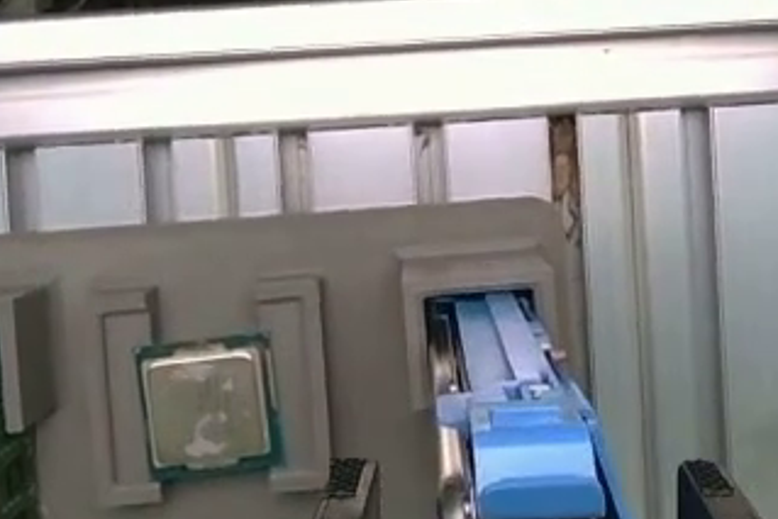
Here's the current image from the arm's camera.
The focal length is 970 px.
What does the processor chip measure across in cm? No need to be exact.
Answer:
4 centimeters
What is the distance between the camera and the processor chip in cm? No need to be exact.
Answer:
26 centimeters
